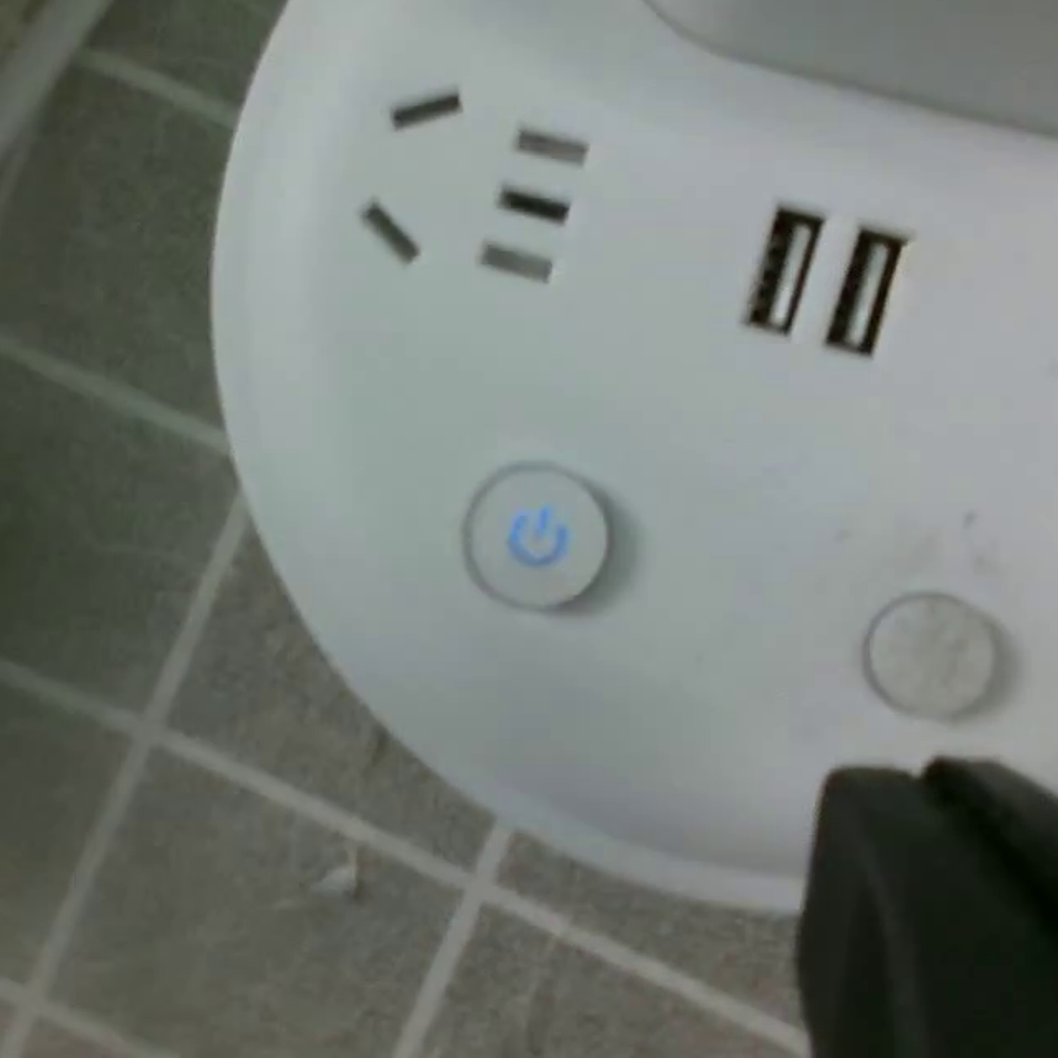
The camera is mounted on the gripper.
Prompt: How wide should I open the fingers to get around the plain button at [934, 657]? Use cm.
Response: Roughly 1.4 cm.

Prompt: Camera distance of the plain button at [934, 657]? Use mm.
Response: Roughly 157 mm.

